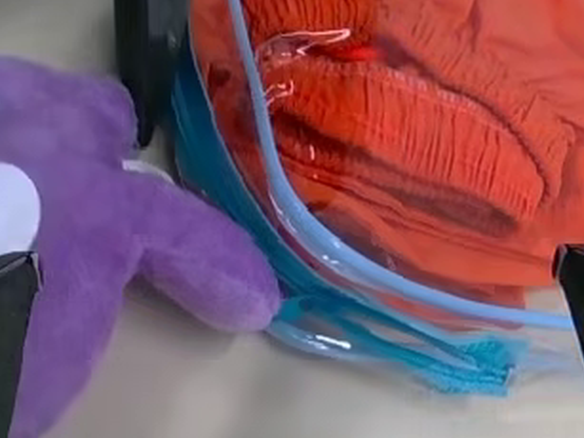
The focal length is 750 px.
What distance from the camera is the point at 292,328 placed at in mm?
202

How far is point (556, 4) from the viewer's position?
0.818 ft

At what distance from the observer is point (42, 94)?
0.180 metres

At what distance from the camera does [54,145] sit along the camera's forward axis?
17.2 centimetres

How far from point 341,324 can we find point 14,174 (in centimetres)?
9.0

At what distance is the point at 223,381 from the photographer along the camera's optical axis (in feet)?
0.690

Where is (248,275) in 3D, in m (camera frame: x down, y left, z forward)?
(0.013, 0.011, 0.181)

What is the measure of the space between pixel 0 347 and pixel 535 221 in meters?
0.159

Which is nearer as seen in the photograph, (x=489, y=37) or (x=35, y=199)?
(x=35, y=199)

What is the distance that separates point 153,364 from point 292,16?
0.339 ft

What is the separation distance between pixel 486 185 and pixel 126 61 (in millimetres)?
103

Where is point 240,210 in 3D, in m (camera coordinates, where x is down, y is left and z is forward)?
(-0.002, 0.013, 0.190)

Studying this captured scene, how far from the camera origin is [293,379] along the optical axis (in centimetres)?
21.7

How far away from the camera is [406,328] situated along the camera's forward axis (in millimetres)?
200

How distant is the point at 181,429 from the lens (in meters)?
0.199

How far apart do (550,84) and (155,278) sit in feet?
0.441

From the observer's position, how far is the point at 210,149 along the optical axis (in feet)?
0.648

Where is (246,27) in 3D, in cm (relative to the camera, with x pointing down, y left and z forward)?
(-5.1, 1.2, 19.9)

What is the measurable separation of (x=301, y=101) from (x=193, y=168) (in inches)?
1.36

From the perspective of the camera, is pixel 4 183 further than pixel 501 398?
No
